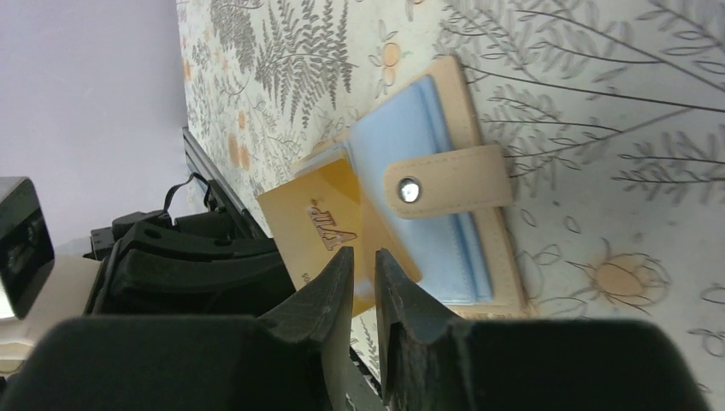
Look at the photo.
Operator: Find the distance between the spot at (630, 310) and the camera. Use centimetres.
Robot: Maybe 11.0cm.
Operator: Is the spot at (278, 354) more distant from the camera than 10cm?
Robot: no
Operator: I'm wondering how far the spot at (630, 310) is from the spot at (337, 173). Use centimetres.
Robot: About 14.7cm, straight-line.
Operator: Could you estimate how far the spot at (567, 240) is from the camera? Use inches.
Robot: I'd say 4.8in.
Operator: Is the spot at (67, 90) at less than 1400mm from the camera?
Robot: yes
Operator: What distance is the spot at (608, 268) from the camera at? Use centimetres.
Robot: 11.3cm.
